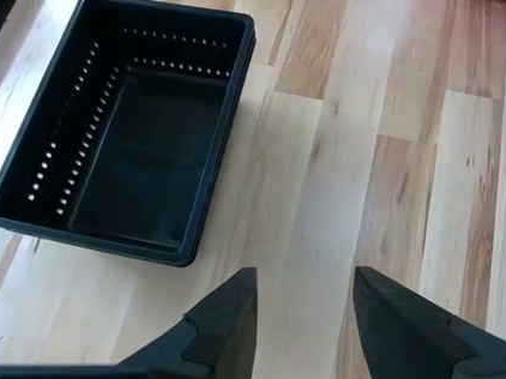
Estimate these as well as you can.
The separation between the fingertips and the black basket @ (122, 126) measures 23 cm.
